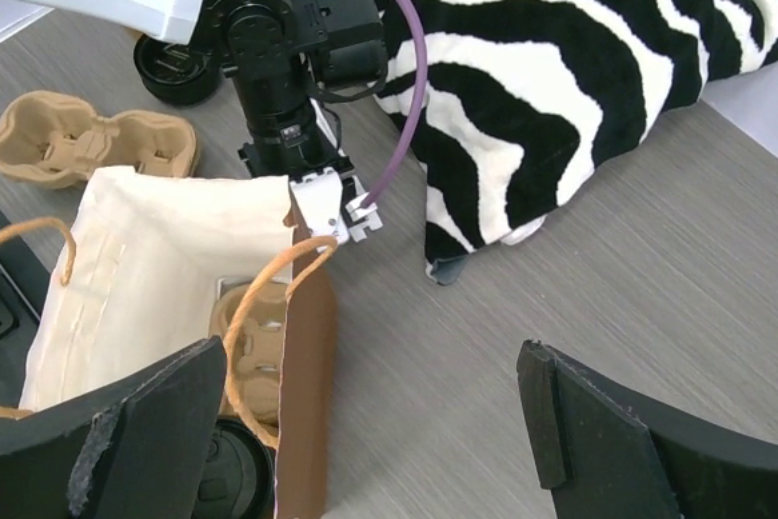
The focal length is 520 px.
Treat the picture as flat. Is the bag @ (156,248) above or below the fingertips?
The bag @ (156,248) appears above the fingertips in the picture.
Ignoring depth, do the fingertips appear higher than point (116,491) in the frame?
Yes.
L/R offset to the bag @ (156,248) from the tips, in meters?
It comes to 0.147 m to the left.
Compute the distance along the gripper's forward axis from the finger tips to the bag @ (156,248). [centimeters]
About 15.8 cm, forward only.
